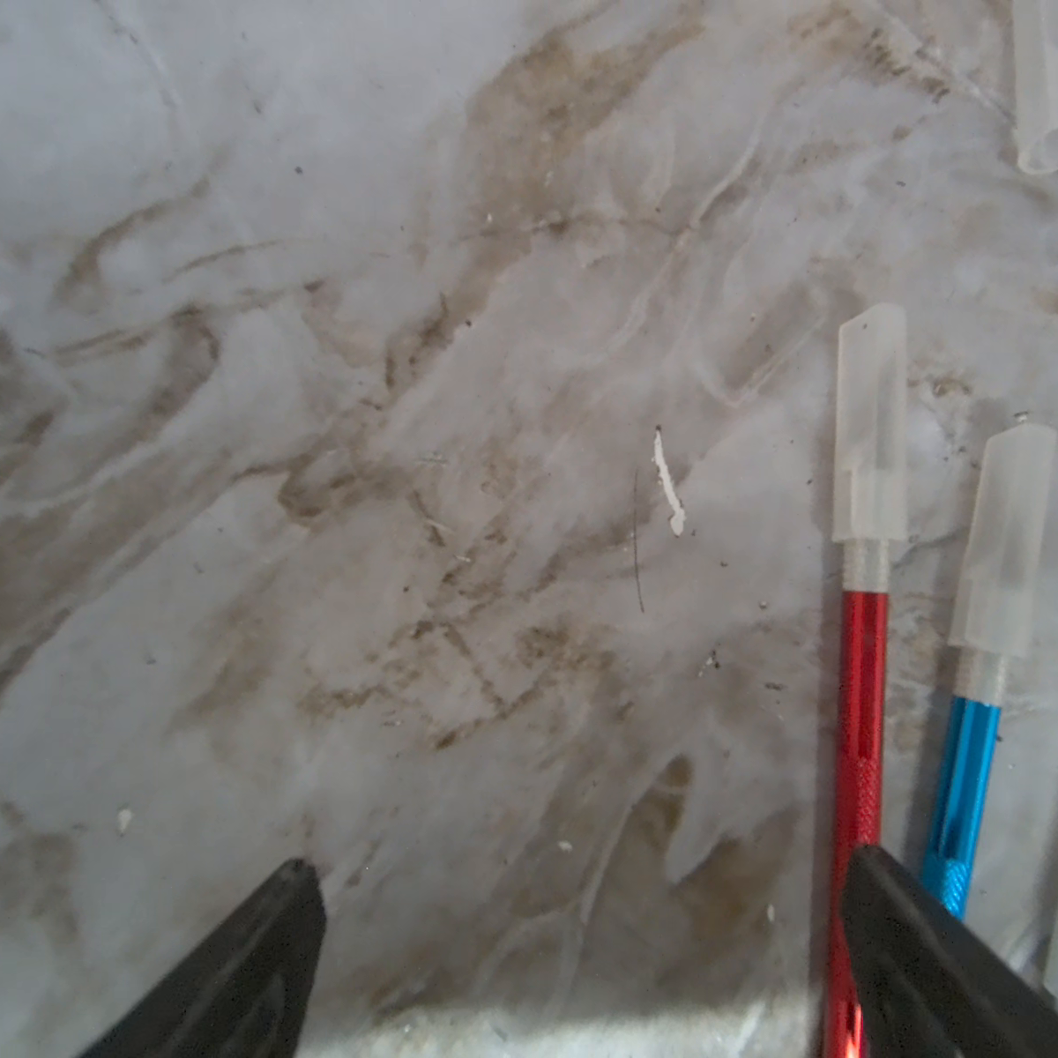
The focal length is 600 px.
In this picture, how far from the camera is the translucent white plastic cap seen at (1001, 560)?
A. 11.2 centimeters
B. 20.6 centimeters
A
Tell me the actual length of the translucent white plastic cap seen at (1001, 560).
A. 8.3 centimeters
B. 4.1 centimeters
B
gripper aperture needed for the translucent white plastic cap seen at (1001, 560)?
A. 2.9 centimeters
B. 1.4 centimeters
B
